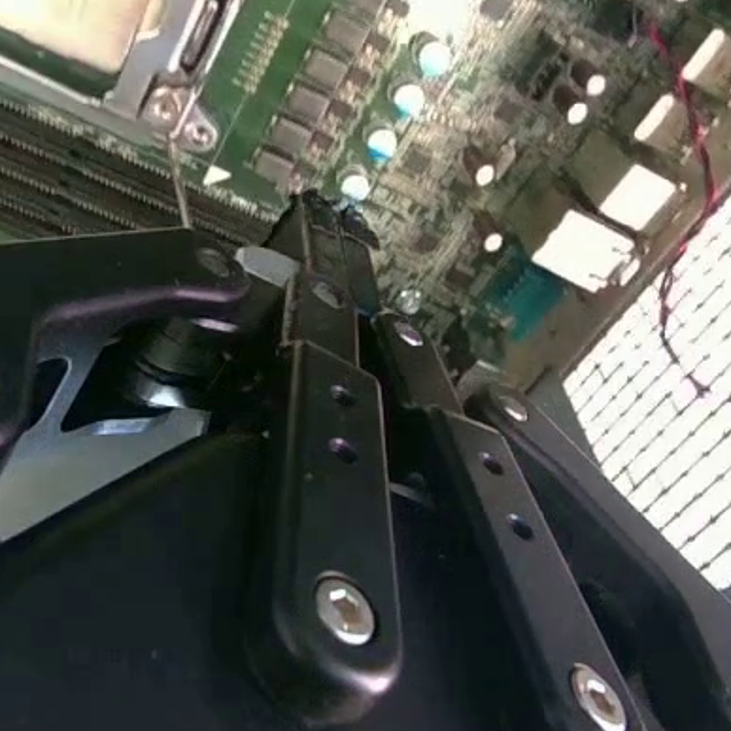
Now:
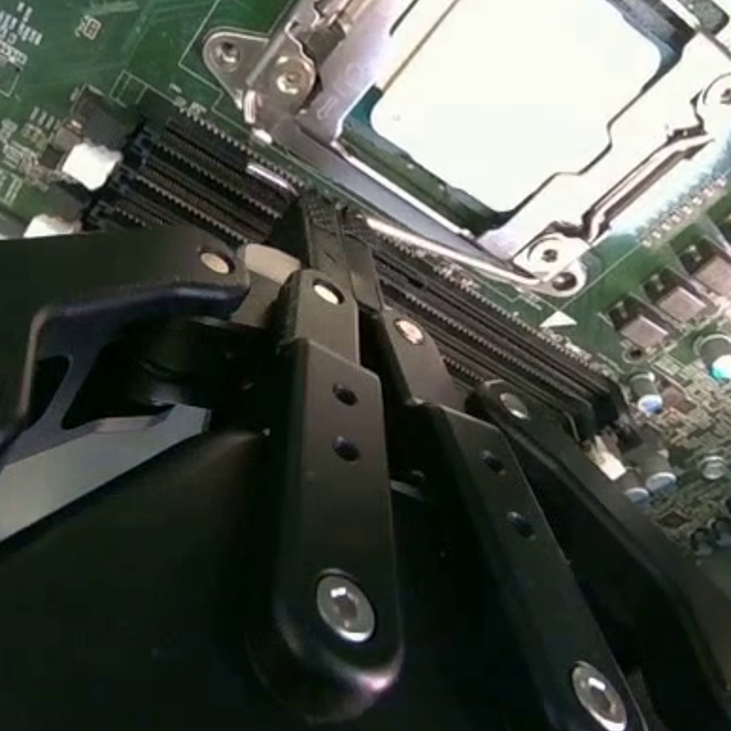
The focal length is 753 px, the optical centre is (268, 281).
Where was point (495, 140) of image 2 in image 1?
[76, 11]
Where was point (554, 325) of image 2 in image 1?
[214, 181]
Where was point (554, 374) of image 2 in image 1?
[227, 226]
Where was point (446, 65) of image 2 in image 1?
out of view
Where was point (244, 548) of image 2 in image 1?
on the gripper
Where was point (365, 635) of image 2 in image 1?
on the gripper
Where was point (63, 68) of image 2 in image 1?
out of view
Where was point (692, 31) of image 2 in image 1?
out of view
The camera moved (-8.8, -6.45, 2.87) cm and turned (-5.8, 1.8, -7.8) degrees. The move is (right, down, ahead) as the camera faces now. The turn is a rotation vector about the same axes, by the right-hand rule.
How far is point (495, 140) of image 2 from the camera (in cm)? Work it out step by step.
Match in image 1: (76, 11)
Lens distortion: small
With the camera's turn undone = (76, 11) rotated by (5.8, -1.8, 7.8) degrees = (87, -108)
Disparity in x = 87 - 495 = -408 px
Pixels from centre = 87 - 268 = -181 px
Depth = (focal length · move right - pixels from centre · move ahead) / disparity = (753 · (-8.8) - (-181) · 2.87) / (-408) = (-6626.4 - (-519.47)) / (-408) = -6106.93 / (-408) = 15.0 cm
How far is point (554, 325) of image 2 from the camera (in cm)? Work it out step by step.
Match in image 1: (214, 181)
Lens distortion: small
With the camera's turn undone = (214, 181) rotated by (5.8, -1.8, 7.8) degrees = (209, 94)
Disparity in x = 209 - 554 = -345 px
Pixels from centre = 209 - 268 = -59 px
Depth = (focal length · move right - pixels from centre · move ahead) / disparity = (753 · (-8.8) - (-59) · 2.87) / (-345) = (-6626.4 - (-169.33)) / (-345) = -6457.07 / (-345) = 18.7 cm
